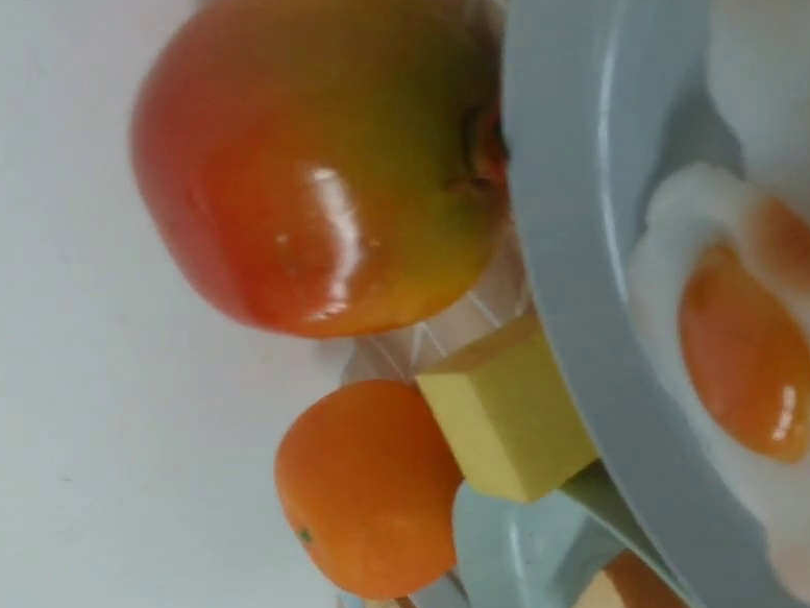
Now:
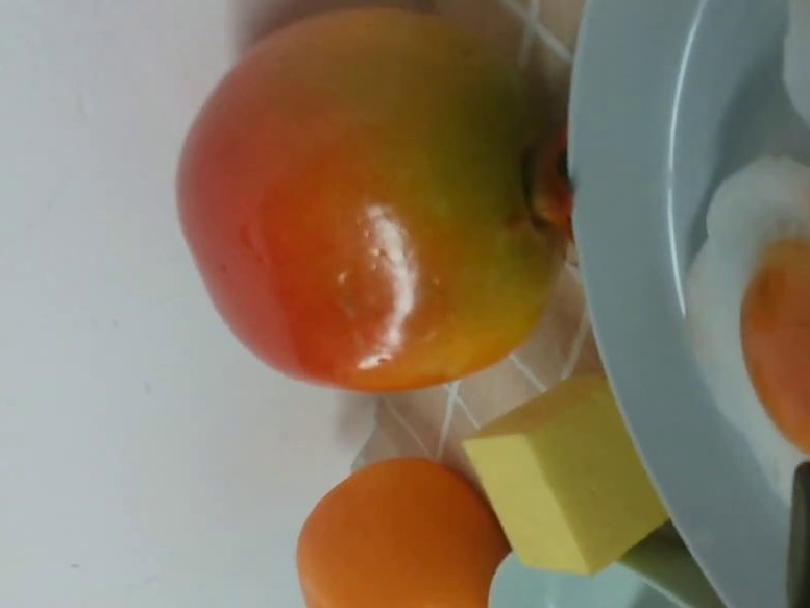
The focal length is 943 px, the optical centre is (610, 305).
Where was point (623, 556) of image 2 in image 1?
[563, 486]
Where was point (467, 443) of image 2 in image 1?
[420, 378]
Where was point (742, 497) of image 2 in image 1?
[670, 441]
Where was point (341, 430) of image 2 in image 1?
[319, 351]
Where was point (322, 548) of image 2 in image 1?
[298, 463]
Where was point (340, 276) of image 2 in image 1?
[280, 238]
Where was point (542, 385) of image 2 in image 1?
[497, 321]
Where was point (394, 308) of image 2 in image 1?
[336, 266]
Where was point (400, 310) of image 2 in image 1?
[342, 268]
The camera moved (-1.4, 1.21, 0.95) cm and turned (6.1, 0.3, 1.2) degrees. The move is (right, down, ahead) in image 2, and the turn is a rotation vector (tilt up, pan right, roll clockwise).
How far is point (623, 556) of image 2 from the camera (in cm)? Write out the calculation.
Same point in image 1: (563, 486)
Lens distortion: small
Without the rotation = (563, 486) rotated by (-6.1, -0.3, -1.2) degrees = (562, 594)
Parallax in x = 562 - 623 = -61 px
Pixels from centre = 562 - 610 = -48 px
Depth = (focal length × move right - pixels from centre × move ahead) / parallax = (943 × (-1.4) - (-48) × 0.95) / (-61) = (-1320.2 - (-45.6)) / (-61) = -1274.6 / (-61) = 20.9 cm
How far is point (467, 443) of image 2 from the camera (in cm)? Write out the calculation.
Same point in image 1: (420, 378)
Lens distortion: small
Without the rotation = (420, 378) rotated by (-6.1, -0.3, -1.2) degrees = (415, 484)
Parallax in x = 415 - 467 = -52 px
Pixels from centre = 415 - 610 = -195 px
Depth = (focal length × move right - pixels from centre × move ahead) / parallax = (943 × (-1.4) - (-195) × 0.95) / (-52) = (-1320.2 - (-185.25)) / (-52) = -1134.95 / (-52) = 21.8 cm
